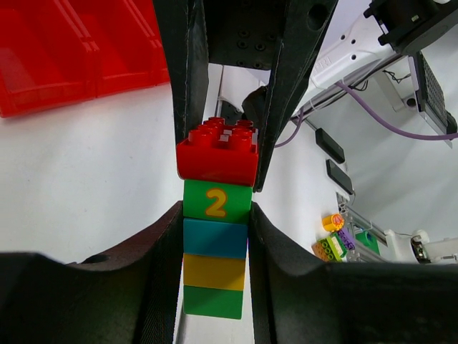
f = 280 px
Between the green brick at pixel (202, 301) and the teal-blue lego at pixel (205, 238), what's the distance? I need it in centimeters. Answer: About 4.1 cm.
